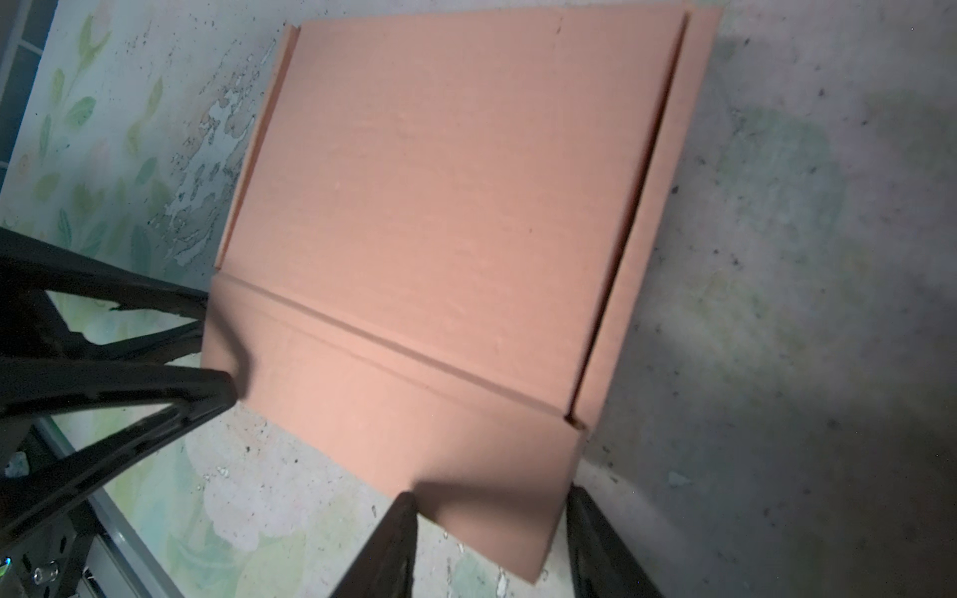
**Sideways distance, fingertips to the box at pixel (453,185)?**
Left 0.8 cm

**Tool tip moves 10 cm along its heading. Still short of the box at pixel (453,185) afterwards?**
No

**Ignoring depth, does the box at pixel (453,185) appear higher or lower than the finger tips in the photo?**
Higher

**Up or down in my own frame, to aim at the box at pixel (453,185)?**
Up

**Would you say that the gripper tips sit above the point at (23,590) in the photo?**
Yes

